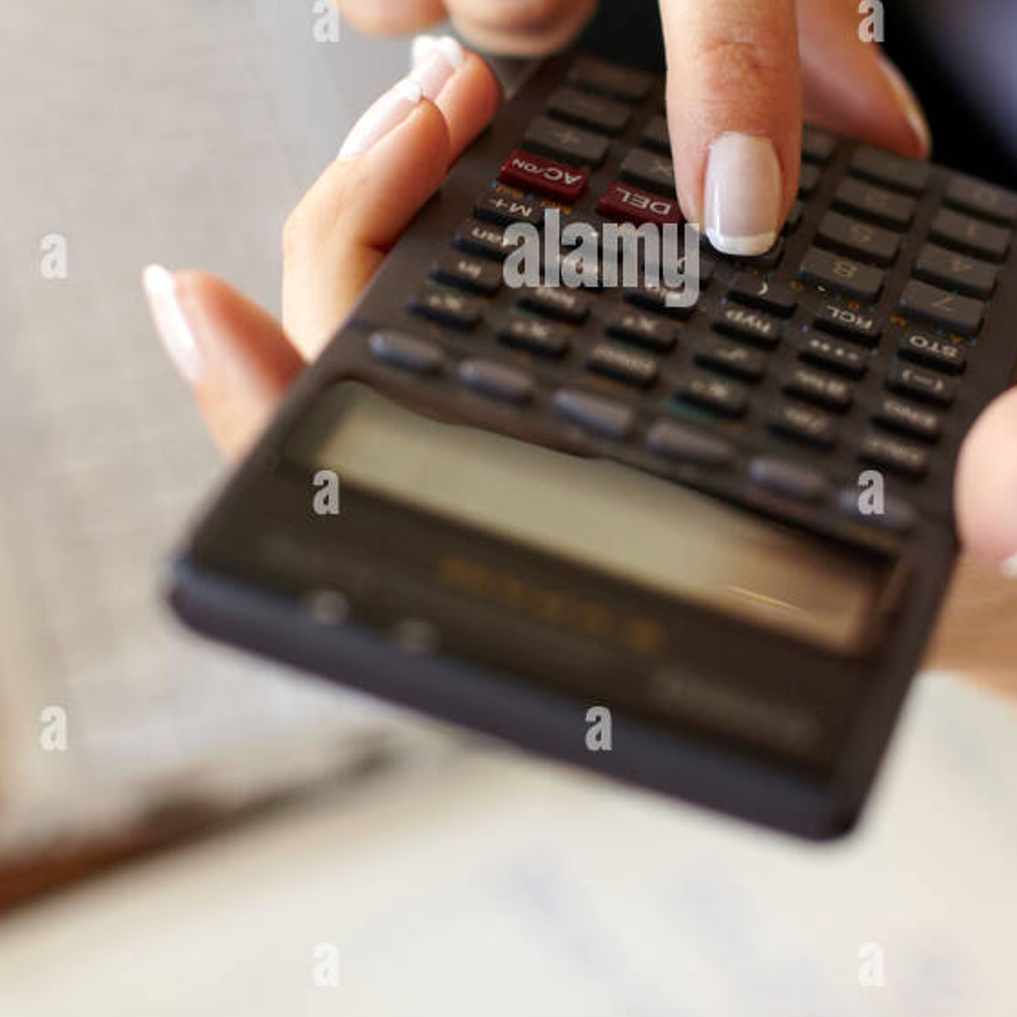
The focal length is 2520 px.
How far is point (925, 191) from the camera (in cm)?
32.4
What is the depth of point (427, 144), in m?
0.305
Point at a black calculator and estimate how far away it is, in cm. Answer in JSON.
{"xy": [640, 462], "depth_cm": 28.2}
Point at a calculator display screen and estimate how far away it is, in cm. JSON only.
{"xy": [600, 514], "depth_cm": 27.3}
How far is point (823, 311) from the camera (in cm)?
30.5
